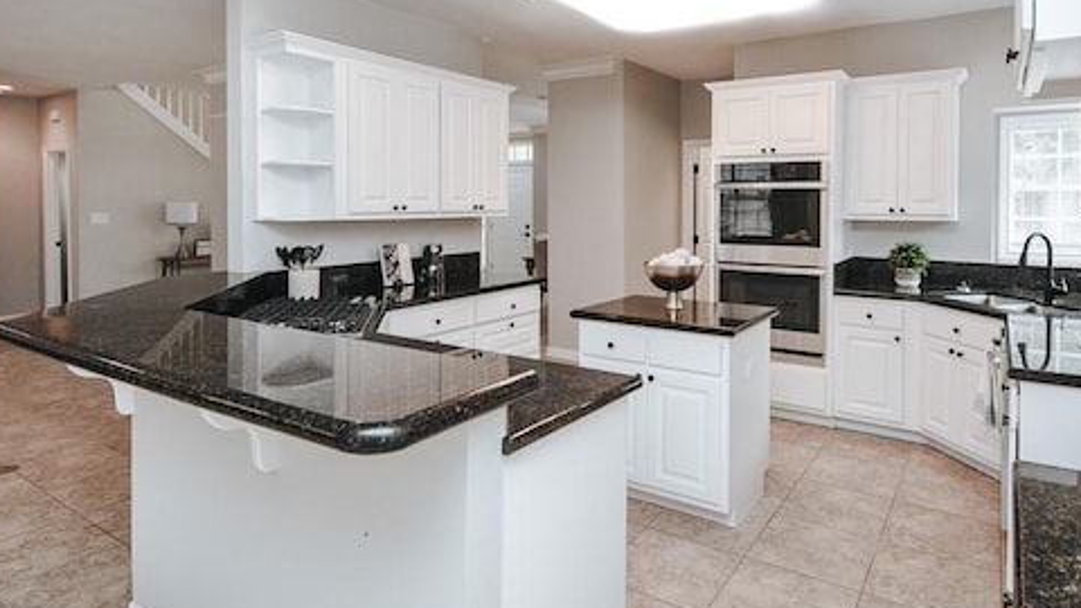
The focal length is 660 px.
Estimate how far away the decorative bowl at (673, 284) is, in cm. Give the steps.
Edges: (645, 267), (703, 267)
Actual span ≈ 28.3 cm
Span in the image = 703 - 645 = 58 px
Distance = focal length × actual span / span in the image = 660 × 28.3 / 58 = 322.0 cm
